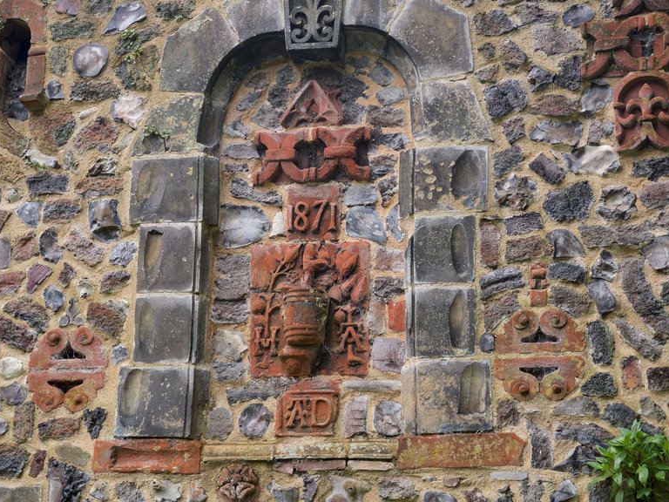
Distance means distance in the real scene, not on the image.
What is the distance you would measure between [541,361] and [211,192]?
1.78 m

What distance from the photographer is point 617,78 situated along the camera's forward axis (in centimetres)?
582

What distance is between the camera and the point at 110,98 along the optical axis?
6.31 m

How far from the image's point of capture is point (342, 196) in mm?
6103

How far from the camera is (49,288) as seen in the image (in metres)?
6.11

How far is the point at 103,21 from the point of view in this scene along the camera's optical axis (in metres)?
6.43

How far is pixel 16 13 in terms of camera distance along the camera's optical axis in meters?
6.54

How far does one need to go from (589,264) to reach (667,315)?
406 mm

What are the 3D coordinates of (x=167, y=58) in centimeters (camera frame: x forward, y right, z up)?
(629, -83, 96)

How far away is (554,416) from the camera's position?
5482 mm

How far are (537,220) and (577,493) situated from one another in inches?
48.5

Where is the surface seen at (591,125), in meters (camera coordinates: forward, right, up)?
(5.82, 1.18, 0.57)

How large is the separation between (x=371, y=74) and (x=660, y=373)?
2044mm

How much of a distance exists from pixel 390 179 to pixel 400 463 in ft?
4.50

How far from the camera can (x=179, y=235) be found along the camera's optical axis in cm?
601

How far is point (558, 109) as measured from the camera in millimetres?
5847

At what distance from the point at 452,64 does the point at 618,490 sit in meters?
2.12

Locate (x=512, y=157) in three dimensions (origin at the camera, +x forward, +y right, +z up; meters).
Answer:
(5.85, 0.82, 0.43)
